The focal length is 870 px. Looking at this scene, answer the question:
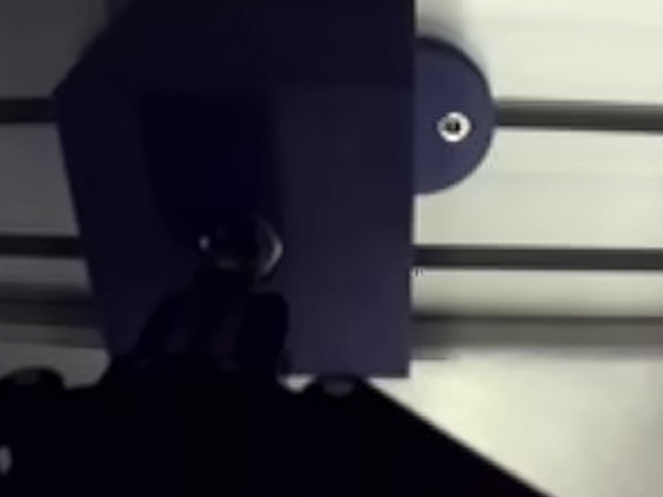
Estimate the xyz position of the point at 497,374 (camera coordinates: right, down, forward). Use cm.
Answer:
(5.5, 4.2, 28.1)

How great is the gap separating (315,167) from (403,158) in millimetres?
18

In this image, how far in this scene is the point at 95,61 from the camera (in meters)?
0.183

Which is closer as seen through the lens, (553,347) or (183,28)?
(183,28)

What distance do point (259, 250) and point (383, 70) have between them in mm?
46

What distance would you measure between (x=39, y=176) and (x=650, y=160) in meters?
0.188

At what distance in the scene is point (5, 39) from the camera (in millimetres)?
235

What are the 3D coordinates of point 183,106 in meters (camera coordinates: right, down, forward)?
(-0.030, -0.028, 0.169)

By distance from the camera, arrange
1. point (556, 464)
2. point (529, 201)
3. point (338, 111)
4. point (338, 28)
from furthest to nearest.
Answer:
point (556, 464) → point (529, 201) → point (338, 28) → point (338, 111)

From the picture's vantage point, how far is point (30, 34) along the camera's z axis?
0.234 metres

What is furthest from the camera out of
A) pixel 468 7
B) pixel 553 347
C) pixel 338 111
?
pixel 553 347

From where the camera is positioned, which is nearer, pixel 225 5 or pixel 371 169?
pixel 371 169

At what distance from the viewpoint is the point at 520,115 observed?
9.58 inches

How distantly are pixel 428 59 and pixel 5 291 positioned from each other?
0.173 meters

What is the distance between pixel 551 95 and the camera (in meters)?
0.233

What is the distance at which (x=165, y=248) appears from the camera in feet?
0.612

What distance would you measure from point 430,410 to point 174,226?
0.144m

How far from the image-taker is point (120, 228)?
0.606 feet

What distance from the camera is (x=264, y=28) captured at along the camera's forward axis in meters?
0.194

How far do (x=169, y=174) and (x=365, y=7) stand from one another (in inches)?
2.54

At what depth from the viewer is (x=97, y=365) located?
291mm

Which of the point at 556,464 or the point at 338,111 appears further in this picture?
the point at 556,464

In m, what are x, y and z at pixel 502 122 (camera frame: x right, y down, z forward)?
(0.049, -0.036, 0.243)
